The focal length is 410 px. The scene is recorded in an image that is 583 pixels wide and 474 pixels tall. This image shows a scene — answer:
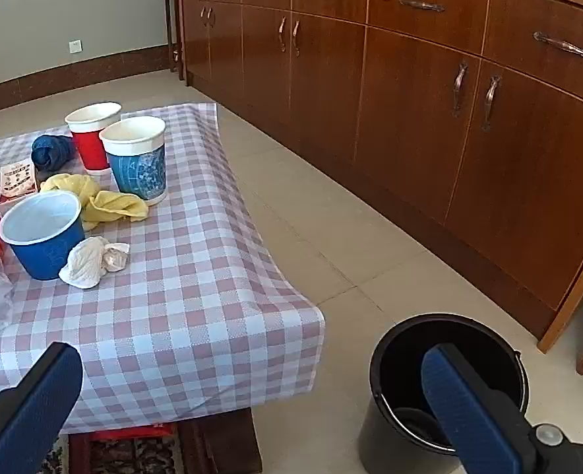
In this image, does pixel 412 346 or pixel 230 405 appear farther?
pixel 412 346

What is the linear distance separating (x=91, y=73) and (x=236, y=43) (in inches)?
54.68

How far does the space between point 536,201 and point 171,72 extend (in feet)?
8.34

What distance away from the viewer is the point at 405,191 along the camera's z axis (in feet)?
3.65

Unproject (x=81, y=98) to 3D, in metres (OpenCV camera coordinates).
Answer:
(-1.306, -0.873, 2.194)

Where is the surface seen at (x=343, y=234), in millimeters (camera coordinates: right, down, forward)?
(148, -6, 1155)

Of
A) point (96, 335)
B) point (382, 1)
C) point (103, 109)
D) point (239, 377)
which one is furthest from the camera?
point (382, 1)

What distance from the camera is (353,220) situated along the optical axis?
3.993ft

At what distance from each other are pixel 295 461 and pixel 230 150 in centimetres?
122.5

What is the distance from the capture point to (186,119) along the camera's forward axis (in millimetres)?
627

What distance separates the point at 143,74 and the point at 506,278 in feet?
8.59

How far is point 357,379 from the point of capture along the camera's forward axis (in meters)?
0.77

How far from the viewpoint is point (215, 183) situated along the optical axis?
46.7 centimetres

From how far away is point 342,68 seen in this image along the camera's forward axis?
1152mm

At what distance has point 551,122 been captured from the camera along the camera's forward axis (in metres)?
0.67

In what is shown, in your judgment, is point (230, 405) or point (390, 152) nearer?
point (230, 405)

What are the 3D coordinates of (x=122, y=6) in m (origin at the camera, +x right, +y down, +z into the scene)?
(-1.106, -1.559, 2.243)

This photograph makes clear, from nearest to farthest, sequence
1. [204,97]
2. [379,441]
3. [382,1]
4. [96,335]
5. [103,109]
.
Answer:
[96,335]
[103,109]
[379,441]
[382,1]
[204,97]

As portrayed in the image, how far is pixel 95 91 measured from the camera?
2299 mm

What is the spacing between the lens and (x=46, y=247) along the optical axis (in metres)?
0.30

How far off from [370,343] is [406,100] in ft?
2.01

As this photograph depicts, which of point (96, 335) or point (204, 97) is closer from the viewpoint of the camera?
point (96, 335)

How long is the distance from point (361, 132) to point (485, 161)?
0.44 meters
